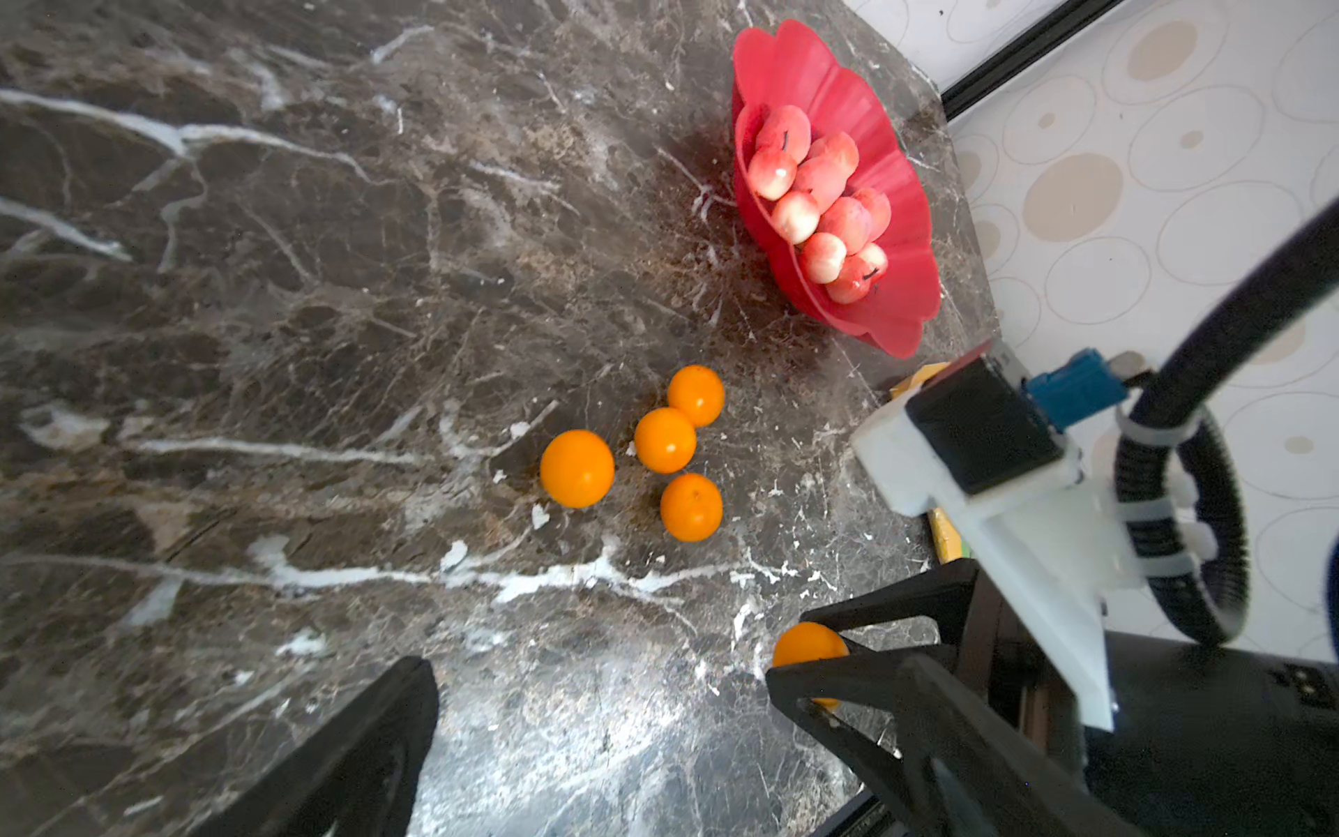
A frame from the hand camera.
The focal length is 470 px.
Which way does the small orange fruit at (579, 460) slide in the picture if it's pulled toward the marble, left or right?
(A) left
(B) right
(A)
Suppose the marble is dragged straight away from the small orange fruit at (579, 460). Which way does it move in the camera's view, right or left?
(A) right
(B) left
(B)
If the image is read out row by row starting from the top, is the small orange fruit at (579, 460) reached before the marble?
(A) yes
(B) no
(B)
Using top-left origin pixel coordinates, which of the small orange fruit at (579, 460) or the marble has the maximum vertical coordinate?
(A) the marble
(B) the small orange fruit
(B)
